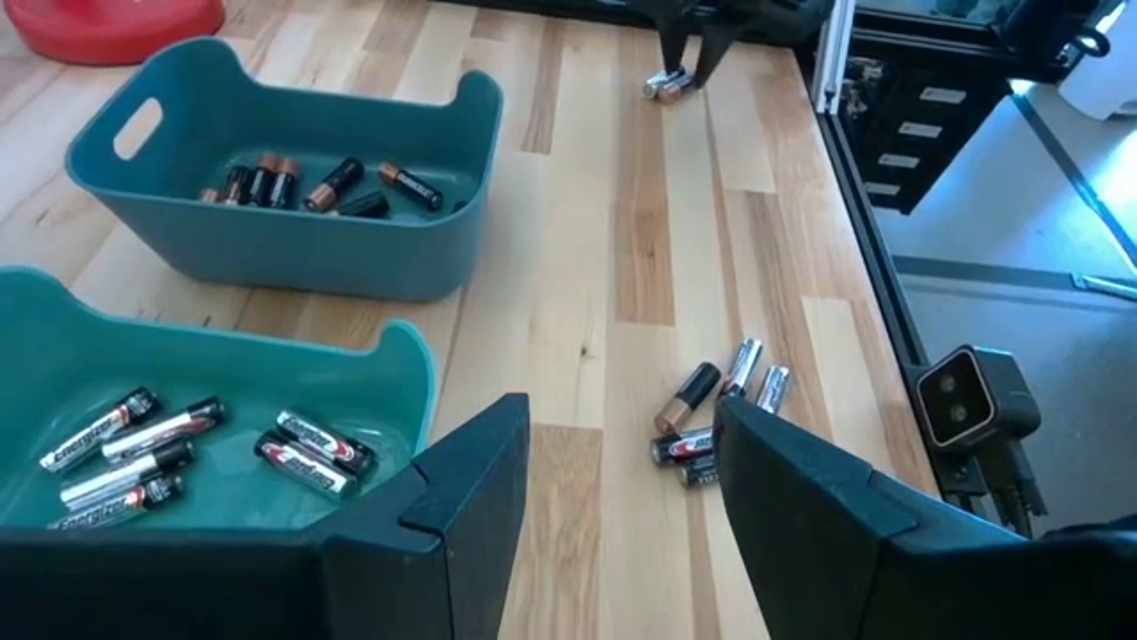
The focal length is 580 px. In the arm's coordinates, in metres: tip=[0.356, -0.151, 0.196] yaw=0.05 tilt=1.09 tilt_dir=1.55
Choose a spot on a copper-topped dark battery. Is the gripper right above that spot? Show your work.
Copper-topped dark battery: at (700, 383)
Where the gripper would land: below the image
Error right in the image ≈ 0.081 m
Error up in the image ≈ 0.132 m
Image right, in the arm's axes = (cos(yaw), sin(yaw)) = (cos(0.05), sin(0.05)) = (0.999, 0.050)
Image up, in the arm's axes = (-sin(yaw), cos(yaw)) = (-0.050, 0.999)
Move = error right * image right + error up * image up = 0.081 * (0.999, 0.050) + 0.132 * (-0.050, 0.999) = (0.074, 0.136) m
Target = tip + move = (0.356, -0.151) + (0.074, 0.136) = (0.430, -0.015) m
Length of the move = sqrt(0.074^2 + 0.136^2) = 0.155 m
Lined up (within 0.02 m)? 0.155 >= 0.02, so no
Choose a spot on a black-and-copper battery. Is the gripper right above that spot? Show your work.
Black-and-copper battery: at (404, 180)
Where the gripper would land: below the image
Error right in the image ≈ -0.107 m
Error up in the image ≈ 0.275 m
Image right, in the arm's axes = (cos(yaw), sin(yaw)) = (cos(0.05), sin(0.05)) = (0.999, 0.050)
Image up, in the arm's axes = (-sin(yaw), cos(yaw)) = (-0.050, 0.999)
Move = error right * image right + error up * image up = -0.107 * (0.999, 0.050) + 0.275 * (-0.050, 0.999) = (-0.121, 0.269) m
Target = tip + move = (0.356, -0.151) + (-0.121, 0.269) = (0.235, 0.118) m
Length of the move = sqrt((-0.121)^2 + 0.269^2) = 0.295 m
Lined up (within 0.02 m)? 0.295 >= 0.02, so no
